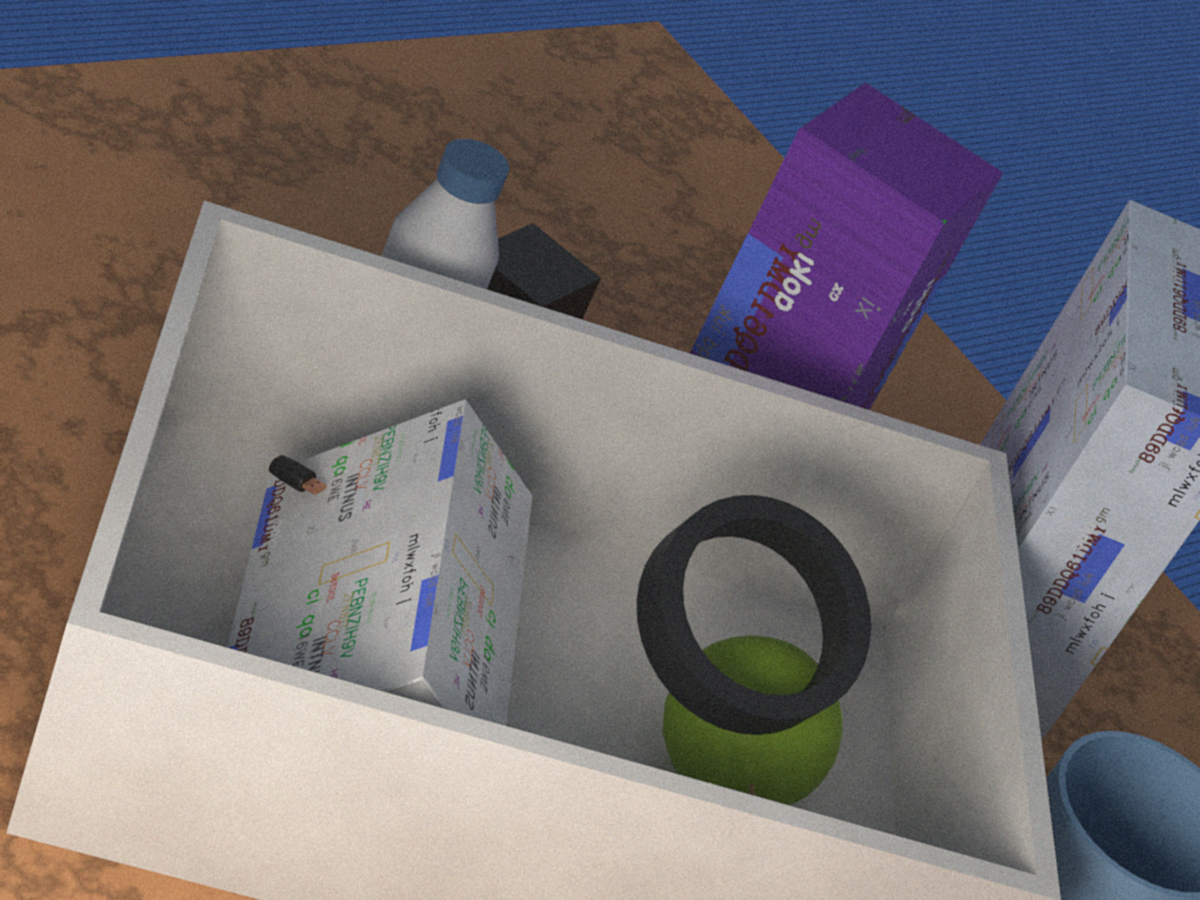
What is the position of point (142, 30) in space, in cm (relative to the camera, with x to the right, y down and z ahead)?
(-56.9, -52.2, 290.8)

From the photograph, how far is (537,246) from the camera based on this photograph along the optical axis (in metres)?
1.19

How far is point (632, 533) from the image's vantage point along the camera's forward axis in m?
1.11

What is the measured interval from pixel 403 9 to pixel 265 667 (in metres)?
2.43

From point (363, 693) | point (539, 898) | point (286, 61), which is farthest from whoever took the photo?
point (286, 61)

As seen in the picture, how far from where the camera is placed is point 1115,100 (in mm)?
3681

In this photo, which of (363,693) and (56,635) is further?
(56,635)

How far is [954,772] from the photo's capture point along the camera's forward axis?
995 mm

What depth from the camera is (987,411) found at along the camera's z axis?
1.31 metres

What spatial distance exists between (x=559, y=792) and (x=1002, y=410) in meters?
0.42

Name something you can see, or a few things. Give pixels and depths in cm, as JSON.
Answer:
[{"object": "plug", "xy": [295, 475], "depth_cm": 97.8}]

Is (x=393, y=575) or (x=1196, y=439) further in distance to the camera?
(x=1196, y=439)

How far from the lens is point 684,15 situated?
3.41 m

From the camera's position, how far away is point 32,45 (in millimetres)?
2807

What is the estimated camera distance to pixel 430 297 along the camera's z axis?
102.4 centimetres

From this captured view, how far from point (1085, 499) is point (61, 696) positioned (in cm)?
45.2

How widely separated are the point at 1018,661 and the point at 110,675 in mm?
376

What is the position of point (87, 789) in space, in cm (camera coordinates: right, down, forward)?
(-19.0, 12.6, 86.6)
